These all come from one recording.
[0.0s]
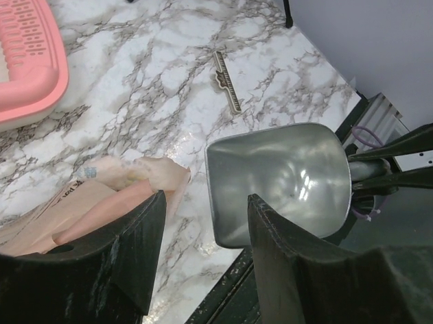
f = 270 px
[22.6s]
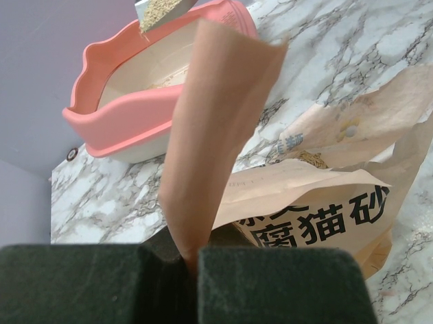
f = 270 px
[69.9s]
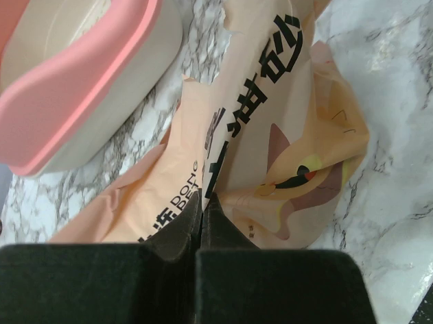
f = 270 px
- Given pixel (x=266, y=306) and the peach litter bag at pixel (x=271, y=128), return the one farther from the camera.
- The peach litter bag at pixel (x=271, y=128)
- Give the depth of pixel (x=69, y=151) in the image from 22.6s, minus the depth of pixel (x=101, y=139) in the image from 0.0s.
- 25.5 cm
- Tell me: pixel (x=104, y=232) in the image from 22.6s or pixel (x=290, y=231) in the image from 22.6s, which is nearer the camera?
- Pixel (x=290, y=231) in the image from 22.6s
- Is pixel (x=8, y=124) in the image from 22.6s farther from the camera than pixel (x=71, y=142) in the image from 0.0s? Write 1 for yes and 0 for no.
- 1
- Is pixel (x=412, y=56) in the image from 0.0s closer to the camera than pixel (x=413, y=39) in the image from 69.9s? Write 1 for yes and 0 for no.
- 0
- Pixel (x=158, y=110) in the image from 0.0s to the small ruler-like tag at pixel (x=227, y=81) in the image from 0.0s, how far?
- 16.8 cm
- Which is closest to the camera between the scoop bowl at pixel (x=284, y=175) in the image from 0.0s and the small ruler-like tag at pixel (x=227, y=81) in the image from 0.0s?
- The scoop bowl
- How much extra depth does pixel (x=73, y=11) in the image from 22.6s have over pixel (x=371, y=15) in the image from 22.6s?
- 9.5 cm
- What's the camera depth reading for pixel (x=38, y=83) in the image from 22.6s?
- 58.9 cm
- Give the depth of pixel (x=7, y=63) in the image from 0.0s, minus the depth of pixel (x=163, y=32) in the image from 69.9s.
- 6.7 cm
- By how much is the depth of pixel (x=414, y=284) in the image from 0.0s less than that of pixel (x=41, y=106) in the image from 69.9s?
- 27.6 cm
